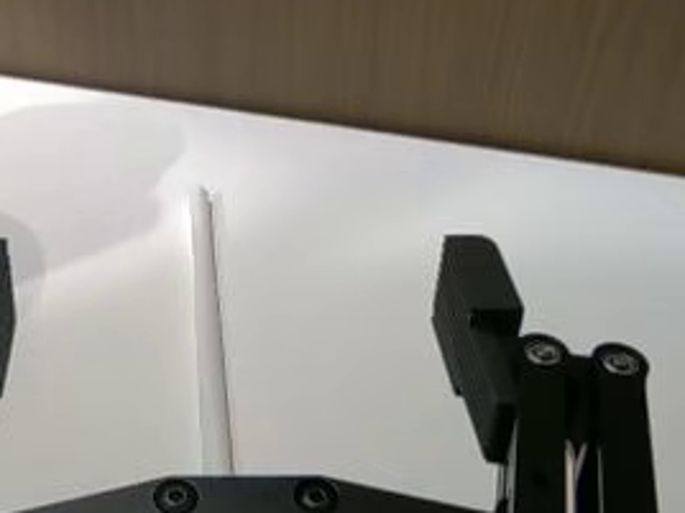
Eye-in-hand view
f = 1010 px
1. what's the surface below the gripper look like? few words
Smooth, plain white surface
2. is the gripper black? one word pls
Yes
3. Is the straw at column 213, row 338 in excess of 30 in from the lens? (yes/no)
No.
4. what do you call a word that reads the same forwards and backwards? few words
A palindrome
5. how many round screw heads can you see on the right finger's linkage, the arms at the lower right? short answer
Two screw heads
